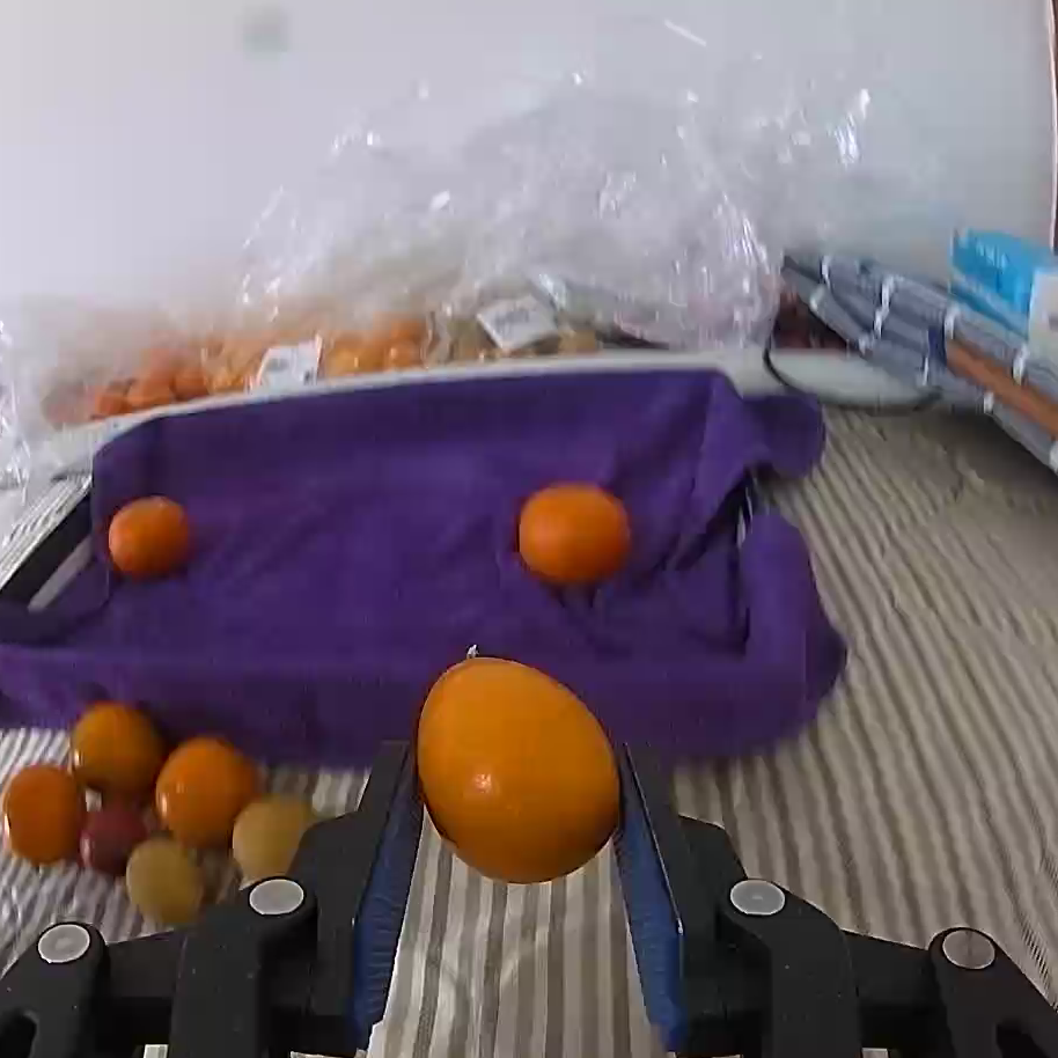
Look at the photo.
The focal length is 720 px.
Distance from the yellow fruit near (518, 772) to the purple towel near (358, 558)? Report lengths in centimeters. 21.0 centimeters
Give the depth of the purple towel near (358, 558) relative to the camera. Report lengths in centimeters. 29.6 centimeters
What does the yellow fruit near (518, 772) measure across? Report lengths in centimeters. 3.0 centimeters
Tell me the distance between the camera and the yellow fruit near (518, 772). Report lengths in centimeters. 10.1 centimeters
